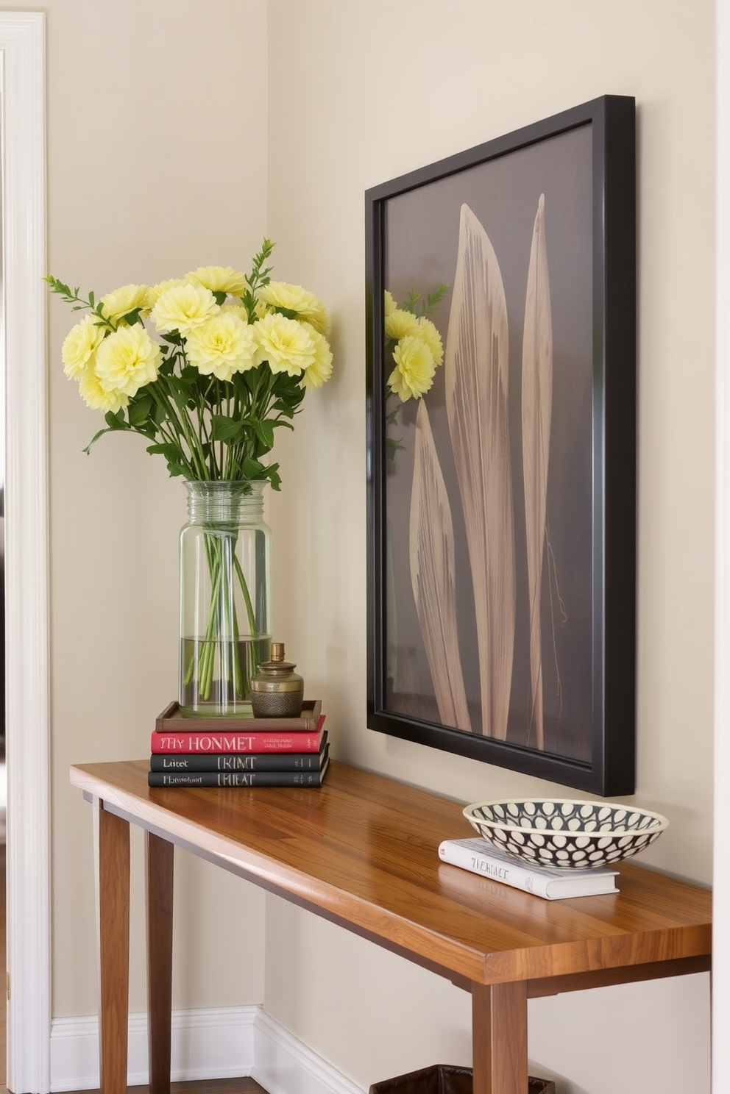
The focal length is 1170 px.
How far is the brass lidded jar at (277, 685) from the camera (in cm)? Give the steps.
Edge pixels: (277, 642), (277, 718)
Actual span: about 13.4 cm
Span in the image = 718 - 642 = 76 px
Distance from the camera = focal length * actual span / span in the image = 1170 * 13.4 / 76 = 206.3 cm
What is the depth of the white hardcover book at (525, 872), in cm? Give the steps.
Edge pixels: (438, 850), (616, 892)
Actual span: about 21.5 cm
Span in the image = sqrt((616 - 438)^2 + (892 - 850)^2) = 183 px
Distance from the camera = focal length * actual span / span in the image = 1170 * 21.5 / 183 = 137.5 cm
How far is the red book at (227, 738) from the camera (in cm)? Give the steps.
Edge pixels: (151, 750), (323, 733)
Actual span: about 30.2 cm
Span in the image = sqrt((323 - 151)^2 + (750 - 733)^2) = 173 px
Distance from the camera = focal length * actual span / span in the image = 1170 * 30.2 / 173 = 204.2 cm
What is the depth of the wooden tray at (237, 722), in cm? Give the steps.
Edge pixels: (157, 717), (319, 716)
Actual span: about 28.3 cm
Span in the image = sqrt((319 - 157)^2 + (717 - 716)^2) = 162 px
Distance from the camera = focal length * actual span / span in the image = 1170 * 28.3 / 162 = 204.4 cm
